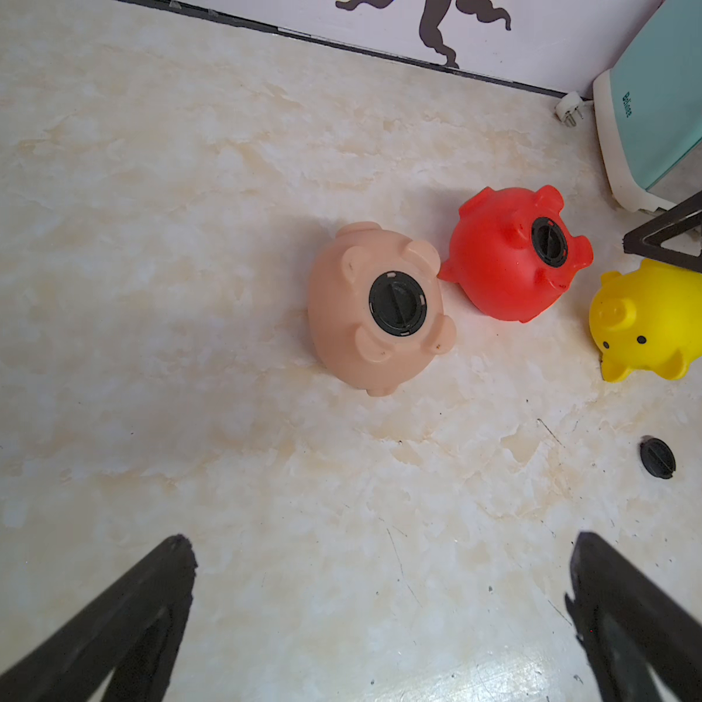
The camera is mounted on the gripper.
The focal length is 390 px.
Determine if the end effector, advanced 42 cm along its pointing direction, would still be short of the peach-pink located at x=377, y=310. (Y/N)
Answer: N
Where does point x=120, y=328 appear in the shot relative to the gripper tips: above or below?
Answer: above
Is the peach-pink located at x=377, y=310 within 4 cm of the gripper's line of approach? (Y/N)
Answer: Y
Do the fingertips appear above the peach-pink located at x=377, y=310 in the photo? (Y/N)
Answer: N
